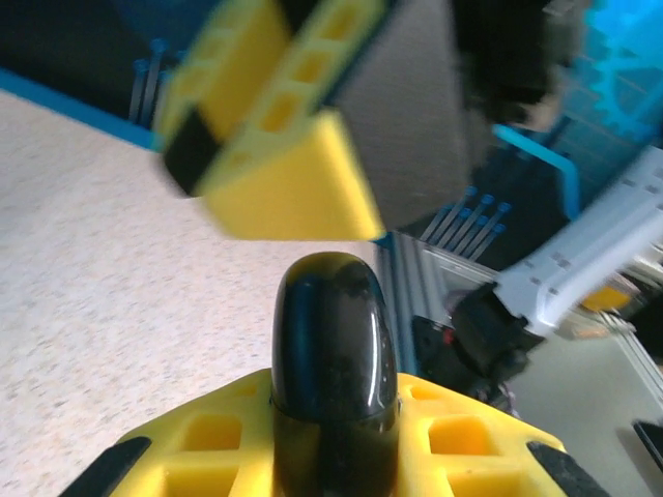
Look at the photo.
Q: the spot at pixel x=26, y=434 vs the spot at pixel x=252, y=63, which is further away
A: spot at pixel x=26, y=434
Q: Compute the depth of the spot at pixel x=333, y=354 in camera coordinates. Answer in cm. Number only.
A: 6.1
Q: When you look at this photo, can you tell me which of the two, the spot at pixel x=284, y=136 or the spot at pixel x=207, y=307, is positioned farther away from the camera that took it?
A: spot at pixel x=207, y=307
